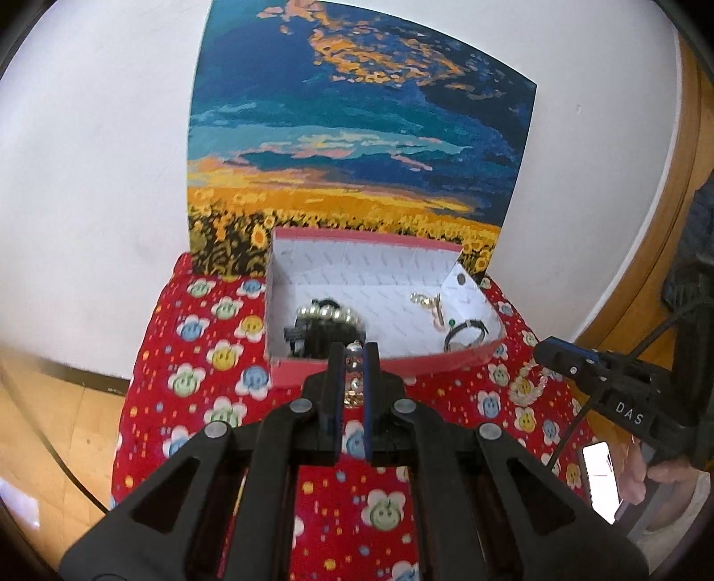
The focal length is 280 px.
What's the distance from my viewpoint to the spot at pixel (173, 387)? Use inches. Digits only.
8.4
Which would the camera see as farther away: the spot at pixel (274, 209) or the spot at pixel (177, 322)?
spot at pixel (274, 209)
Hey, which is nearer the camera, the spot at pixel (460, 299) or the spot at pixel (166, 141)?
spot at pixel (166, 141)
How far from the camera would you say the spot at pixel (507, 284) is? Use inches. Digits only.
22.4
